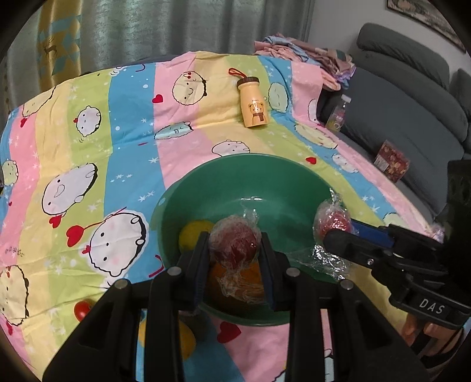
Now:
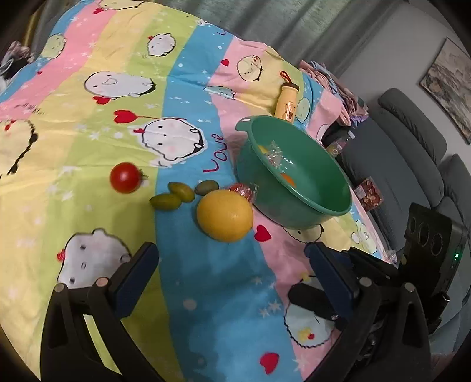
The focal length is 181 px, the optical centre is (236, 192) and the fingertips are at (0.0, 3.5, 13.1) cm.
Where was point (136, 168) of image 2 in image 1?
[88, 303]
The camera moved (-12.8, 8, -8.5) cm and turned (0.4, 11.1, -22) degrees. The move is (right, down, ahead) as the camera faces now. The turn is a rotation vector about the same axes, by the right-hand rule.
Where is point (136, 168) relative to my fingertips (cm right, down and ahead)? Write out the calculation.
Same point in image 1: (88, 303)
Lens distortion: too large to triangulate
Estimated depth ~ 16.5 cm
Right of the camera ~ -10.3 cm
Down from the camera ~ -2.4 cm
Offset = (right, down, depth) - fingertips = (-10.3, -2.4, 16.5) - (0.0, 3.5, 13.1) = (-10.3, -5.9, 3.4) cm
Between the fingers? no
